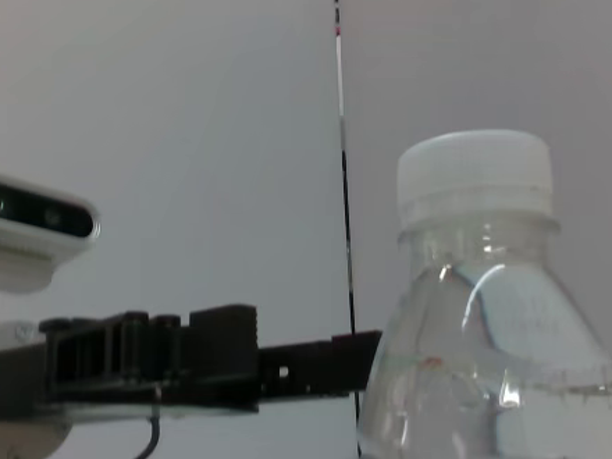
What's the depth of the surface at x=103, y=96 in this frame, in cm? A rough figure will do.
78 cm or so.

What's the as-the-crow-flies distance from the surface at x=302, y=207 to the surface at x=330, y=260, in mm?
Around 65 mm.

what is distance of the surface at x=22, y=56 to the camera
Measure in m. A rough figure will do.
It's roughly 0.75 m from the lens.

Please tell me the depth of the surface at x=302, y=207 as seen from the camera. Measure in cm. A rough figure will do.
Maybe 87 cm.

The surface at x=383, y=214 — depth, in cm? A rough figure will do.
Close to 83 cm.

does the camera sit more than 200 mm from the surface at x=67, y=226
Yes.

